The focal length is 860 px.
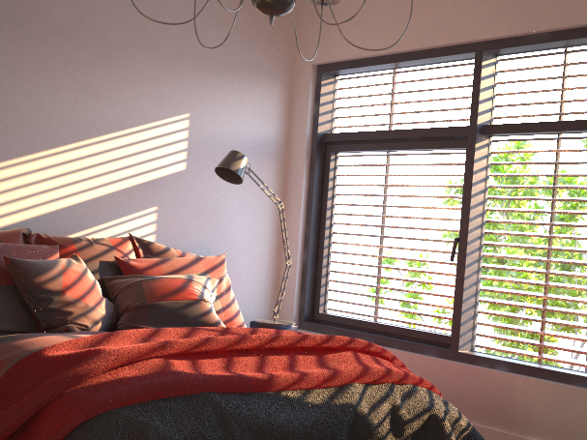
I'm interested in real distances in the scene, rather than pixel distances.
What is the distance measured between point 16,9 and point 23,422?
9.40ft

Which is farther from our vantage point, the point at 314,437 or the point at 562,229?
the point at 562,229

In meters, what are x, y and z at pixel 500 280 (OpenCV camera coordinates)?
(1.25, 0.37, 5.07)

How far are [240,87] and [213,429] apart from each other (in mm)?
3367

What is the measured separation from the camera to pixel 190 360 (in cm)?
363

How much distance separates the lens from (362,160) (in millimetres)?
6087

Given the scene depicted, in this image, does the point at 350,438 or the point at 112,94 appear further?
the point at 112,94

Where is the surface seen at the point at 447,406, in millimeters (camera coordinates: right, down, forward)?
(759, 922, 4147)

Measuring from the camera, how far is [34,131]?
17.2ft

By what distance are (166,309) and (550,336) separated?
2.15m

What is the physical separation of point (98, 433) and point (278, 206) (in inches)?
119

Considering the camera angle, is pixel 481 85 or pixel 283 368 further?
pixel 481 85

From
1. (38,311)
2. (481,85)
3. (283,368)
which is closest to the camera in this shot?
(283,368)

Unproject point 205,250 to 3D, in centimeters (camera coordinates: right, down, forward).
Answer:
(-61, 22, 601)

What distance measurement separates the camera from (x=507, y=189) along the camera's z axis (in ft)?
16.7

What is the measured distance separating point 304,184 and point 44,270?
91.4 inches

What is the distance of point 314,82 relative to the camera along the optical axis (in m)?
6.33

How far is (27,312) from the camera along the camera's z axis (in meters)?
4.44

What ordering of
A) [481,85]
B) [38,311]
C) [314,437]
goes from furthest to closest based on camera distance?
[481,85] > [38,311] > [314,437]

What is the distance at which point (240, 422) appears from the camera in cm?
335

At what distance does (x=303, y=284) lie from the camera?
630cm

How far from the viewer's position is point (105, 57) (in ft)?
18.1

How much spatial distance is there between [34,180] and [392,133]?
2292mm
